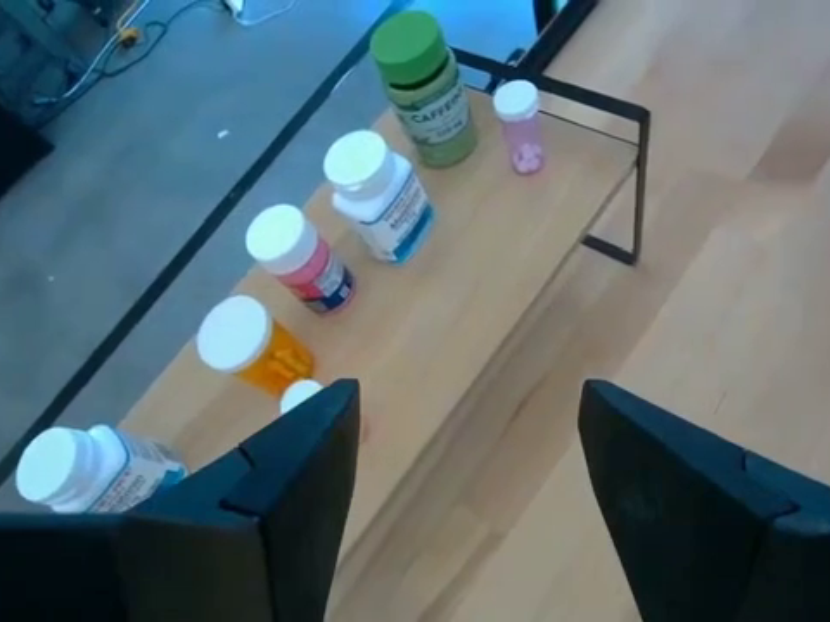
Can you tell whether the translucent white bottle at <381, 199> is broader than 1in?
yes
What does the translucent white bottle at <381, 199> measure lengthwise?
3.5in
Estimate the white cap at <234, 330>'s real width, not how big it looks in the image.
1.7in
